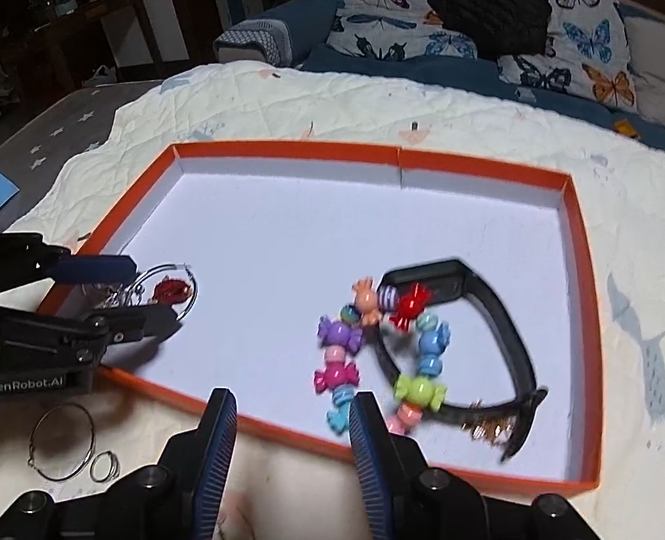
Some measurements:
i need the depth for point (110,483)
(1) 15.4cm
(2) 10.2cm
1
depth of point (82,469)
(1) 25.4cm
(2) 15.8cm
2
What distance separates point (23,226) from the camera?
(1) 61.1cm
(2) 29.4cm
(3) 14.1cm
2
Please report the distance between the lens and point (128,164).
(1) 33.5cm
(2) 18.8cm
1
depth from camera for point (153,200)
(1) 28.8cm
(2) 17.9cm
1
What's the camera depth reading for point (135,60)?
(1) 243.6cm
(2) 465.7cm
1
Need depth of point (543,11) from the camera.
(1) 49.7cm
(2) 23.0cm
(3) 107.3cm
3
